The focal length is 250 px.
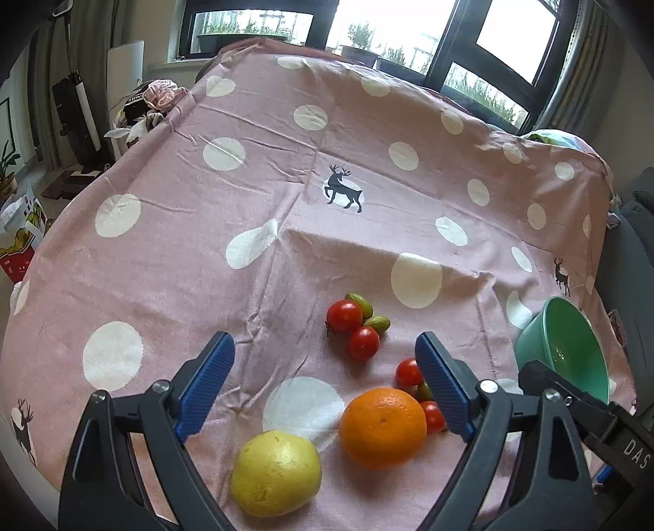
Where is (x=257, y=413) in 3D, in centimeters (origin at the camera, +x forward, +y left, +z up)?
(15.4, 5.1, -10.5)

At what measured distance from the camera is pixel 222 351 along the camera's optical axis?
102mm

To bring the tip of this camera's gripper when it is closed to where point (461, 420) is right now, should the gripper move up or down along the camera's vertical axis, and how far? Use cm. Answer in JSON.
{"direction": "down", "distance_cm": 1.7}

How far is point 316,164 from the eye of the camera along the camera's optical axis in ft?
1.280

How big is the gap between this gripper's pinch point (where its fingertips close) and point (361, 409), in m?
0.068

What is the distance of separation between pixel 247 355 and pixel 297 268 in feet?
0.344

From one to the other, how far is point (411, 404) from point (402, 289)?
0.142 metres

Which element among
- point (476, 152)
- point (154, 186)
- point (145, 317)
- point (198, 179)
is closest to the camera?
point (145, 317)

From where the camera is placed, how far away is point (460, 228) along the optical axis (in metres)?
0.409

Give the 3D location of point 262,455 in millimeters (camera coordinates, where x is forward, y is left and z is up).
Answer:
(108, 37, -106)

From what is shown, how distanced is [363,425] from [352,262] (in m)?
0.165

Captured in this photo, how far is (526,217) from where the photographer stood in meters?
0.476

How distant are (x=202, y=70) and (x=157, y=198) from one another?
0.423 metres

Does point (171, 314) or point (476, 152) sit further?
point (476, 152)

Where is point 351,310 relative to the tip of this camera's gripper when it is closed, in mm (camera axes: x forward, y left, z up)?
(89, -21, -3)

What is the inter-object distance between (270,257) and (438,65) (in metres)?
1.208

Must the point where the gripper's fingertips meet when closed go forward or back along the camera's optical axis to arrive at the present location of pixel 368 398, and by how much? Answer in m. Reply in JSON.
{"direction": "forward", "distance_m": 0.025}

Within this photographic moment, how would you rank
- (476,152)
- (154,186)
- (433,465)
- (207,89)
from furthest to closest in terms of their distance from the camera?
1. (476,152)
2. (207,89)
3. (154,186)
4. (433,465)

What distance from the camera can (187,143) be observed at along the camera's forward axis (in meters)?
0.307

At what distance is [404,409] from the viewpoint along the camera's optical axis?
5.62 inches

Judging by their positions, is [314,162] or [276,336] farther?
[314,162]

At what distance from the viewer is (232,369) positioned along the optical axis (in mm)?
154

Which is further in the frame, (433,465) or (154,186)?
(154,186)

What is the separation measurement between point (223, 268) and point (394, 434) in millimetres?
214

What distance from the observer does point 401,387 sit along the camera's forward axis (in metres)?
0.203

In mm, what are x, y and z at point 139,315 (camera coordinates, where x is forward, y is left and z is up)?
(182, 175, -44)

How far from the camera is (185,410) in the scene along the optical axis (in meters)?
0.064
